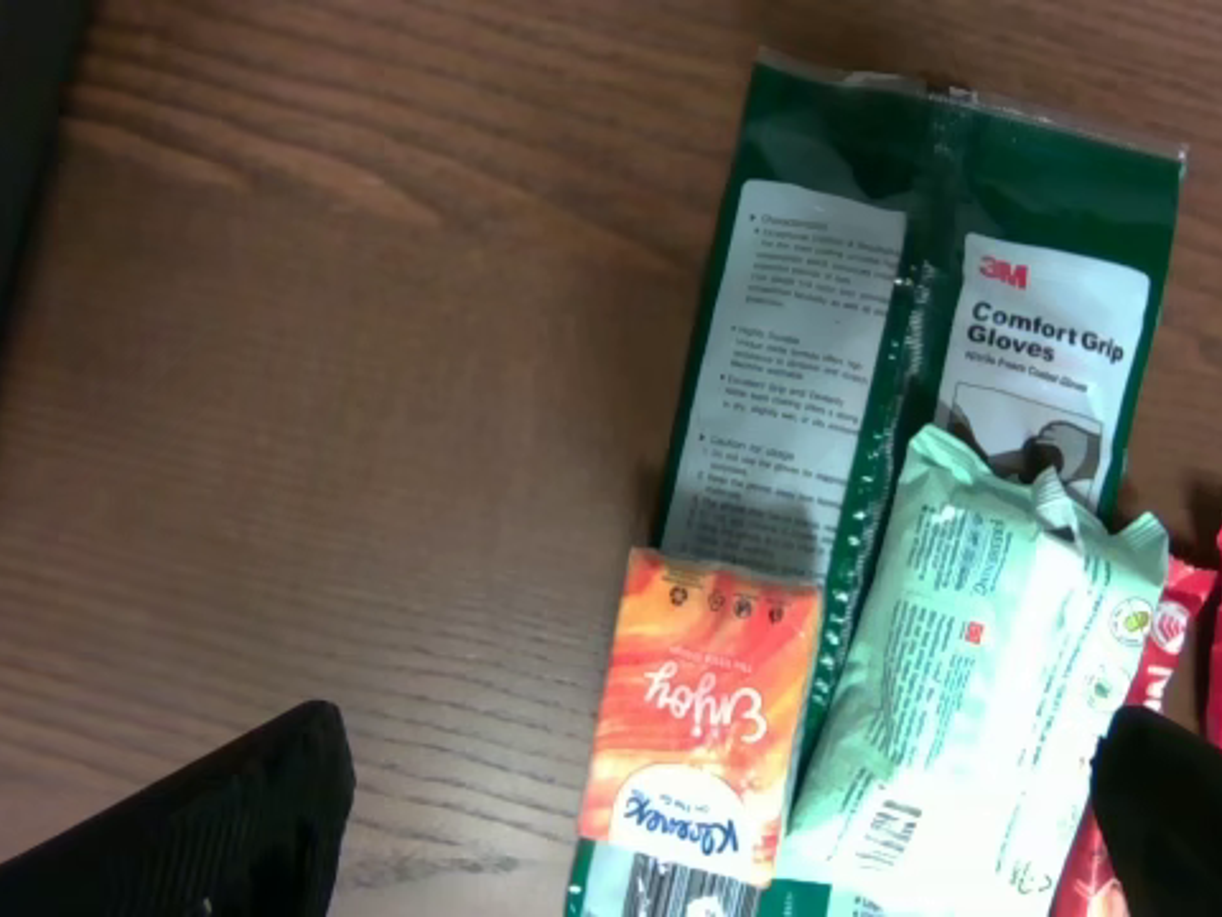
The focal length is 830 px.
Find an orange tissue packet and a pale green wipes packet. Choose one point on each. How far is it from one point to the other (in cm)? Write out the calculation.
Orange tissue packet: at (701, 709), depth ≈ 20.3 cm
Pale green wipes packet: at (1011, 597), depth ≈ 21.5 cm
Difference across the image ≈ 8.5 cm
Depth difference = 21.5 - 20.3 = 1.2 cm
Straight-line distance = √(difference across the image² + depth difference²) = √(8.5² + 1.2²) = 8.6 cm
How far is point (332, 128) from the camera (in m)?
0.25
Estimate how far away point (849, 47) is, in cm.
26.2
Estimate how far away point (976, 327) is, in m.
0.25
